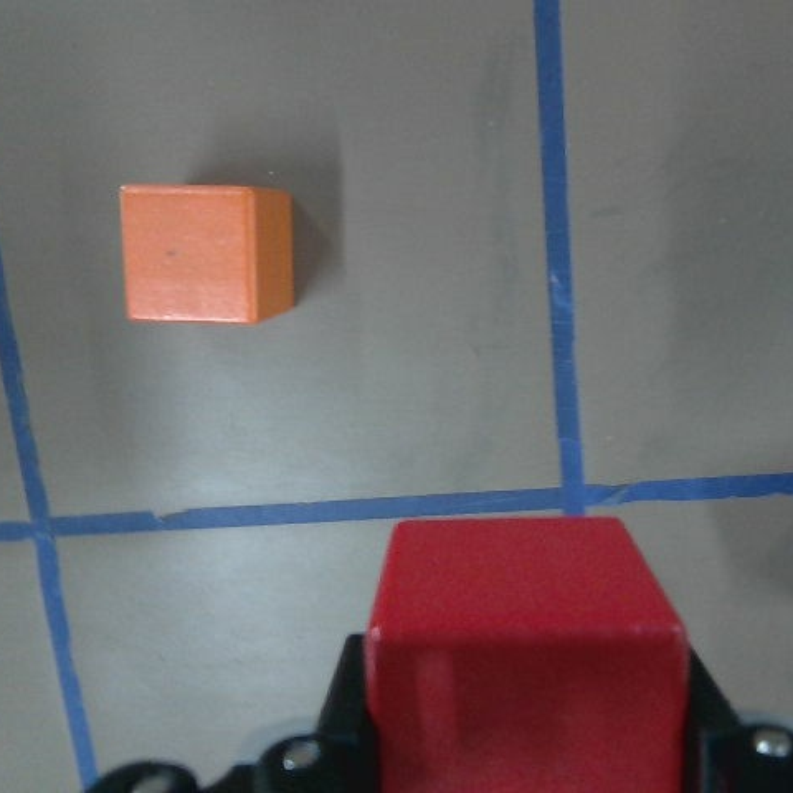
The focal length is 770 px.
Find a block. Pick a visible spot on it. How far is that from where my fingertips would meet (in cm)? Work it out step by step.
Where the fingertips would meet: pixel (513, 675), depth ≈ 16.0 cm
Block: pixel (527, 643), depth ≈ 11.7 cm
Forward = object depth - fingertip depth = 11.7 - 16.0 = -4.3 cm
Right of the fingertips ≈ -0.1 cm
Down from the fingertips ≈ -2.0 cm
Straight-line distance = √(forward² + right² + down²) = √((-4.3)² + (-0.1)² + (-2.0)²) = 4.7 cm
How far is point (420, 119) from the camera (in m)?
0.306
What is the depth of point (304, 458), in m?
0.341
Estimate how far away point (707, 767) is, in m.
0.114
